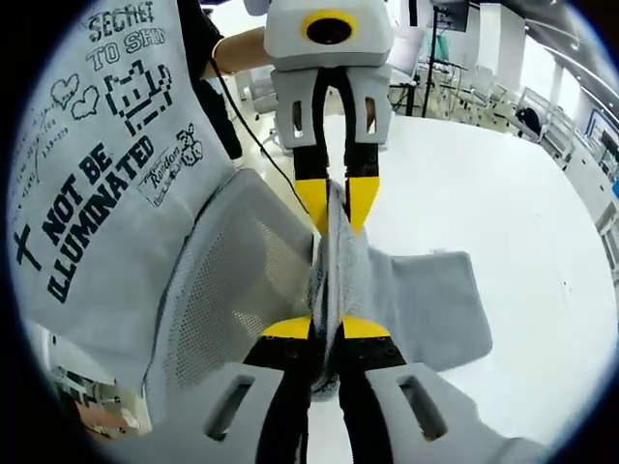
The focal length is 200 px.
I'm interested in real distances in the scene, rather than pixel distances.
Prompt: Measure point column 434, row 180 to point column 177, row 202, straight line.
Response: 0.482 m

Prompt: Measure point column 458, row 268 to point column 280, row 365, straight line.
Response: 0.315 m

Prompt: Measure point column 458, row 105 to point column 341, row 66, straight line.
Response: 3.418 m

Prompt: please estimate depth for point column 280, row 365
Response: 0.061 m

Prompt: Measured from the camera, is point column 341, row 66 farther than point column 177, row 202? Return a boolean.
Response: false

